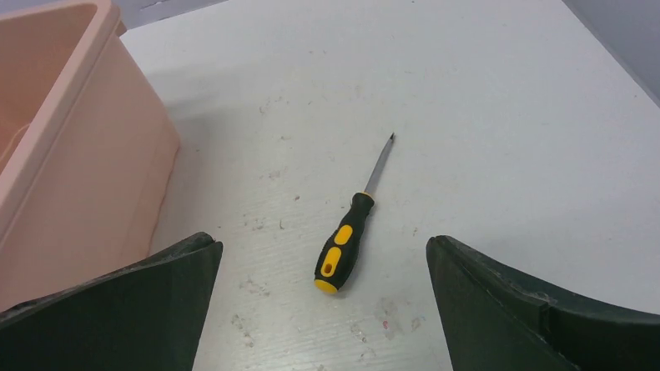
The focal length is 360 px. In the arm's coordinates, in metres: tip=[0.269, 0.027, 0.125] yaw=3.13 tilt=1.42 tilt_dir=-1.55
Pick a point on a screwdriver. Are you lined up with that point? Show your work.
Screwdriver: at (340, 247)
Where the gripper would land if lowered straight down: (359, 315)
Error right in the picture ≈ -0.008 m
Error up in the picture ≈ 0.043 m
Picture right, in the arm's axes = (cos(yaw), sin(yaw)) = (cos(3.13), sin(3.13)) = (-1.000, 0.012)
Picture up, in the arm's axes = (-sin(yaw), cos(yaw)) = (-0.012, -1.000)
Move = error right × picture right + error up × picture up = -0.008 × (-1.000, 0.012) + 0.043 × (-0.012, -1.000) = (0.007, -0.043) m
New position = tip + move = (0.269, 0.027) + (0.007, -0.043) = (0.276, -0.016) m
Length of the move = √(0.007² + (-0.043)²) = 0.044 m
Lined up (within 0.02 m)? 0.044 ≥ 0.02, so no
